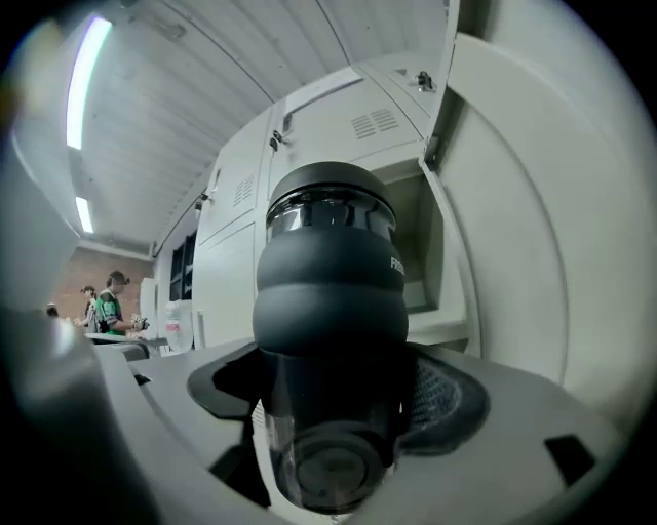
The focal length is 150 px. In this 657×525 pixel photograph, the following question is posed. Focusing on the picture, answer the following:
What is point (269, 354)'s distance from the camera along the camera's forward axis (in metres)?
0.08

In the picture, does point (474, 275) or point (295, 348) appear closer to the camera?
point (295, 348)

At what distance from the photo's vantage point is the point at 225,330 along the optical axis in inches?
10.11

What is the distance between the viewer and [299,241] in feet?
0.27

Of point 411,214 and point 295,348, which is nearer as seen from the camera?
point 295,348

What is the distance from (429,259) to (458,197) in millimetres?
247

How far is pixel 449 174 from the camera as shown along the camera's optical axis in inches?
5.18

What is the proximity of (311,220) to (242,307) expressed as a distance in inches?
9.02

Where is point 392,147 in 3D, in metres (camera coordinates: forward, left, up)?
(0.176, -0.085, 0.160)

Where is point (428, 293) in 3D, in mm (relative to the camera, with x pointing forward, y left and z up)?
(409, -288, -91)

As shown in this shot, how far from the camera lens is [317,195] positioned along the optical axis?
9.1 cm

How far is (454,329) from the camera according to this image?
16.4 centimetres

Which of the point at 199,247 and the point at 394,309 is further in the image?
the point at 199,247

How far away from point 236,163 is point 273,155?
181 mm

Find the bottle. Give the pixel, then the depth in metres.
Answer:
(329, 308), 0.071 metres

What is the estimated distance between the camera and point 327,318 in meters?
0.07

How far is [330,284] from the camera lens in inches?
2.99
